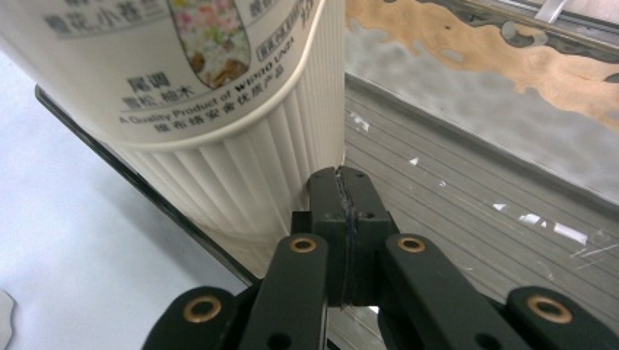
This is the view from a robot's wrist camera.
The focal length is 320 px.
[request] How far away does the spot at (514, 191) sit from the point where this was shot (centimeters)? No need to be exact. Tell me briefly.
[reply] Along the camera's viewing axis, the spot at (514, 191) is 18 centimeters out.
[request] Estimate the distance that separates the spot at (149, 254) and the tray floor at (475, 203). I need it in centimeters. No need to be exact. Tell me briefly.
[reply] distance from the spot at (149, 254) to the tray floor at (475, 203) is roughly 18 centimeters
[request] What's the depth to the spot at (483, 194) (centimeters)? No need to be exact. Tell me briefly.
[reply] The distance from the camera to the spot at (483, 194) is 18 centimeters.
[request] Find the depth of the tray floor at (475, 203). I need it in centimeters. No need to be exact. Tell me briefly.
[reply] The z-distance from the camera to the tray floor at (475, 203) is 17 centimeters.
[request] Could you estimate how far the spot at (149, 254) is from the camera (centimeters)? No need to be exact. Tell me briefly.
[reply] Along the camera's viewing axis, the spot at (149, 254) is 17 centimeters out.
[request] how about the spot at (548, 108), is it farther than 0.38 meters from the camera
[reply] nope
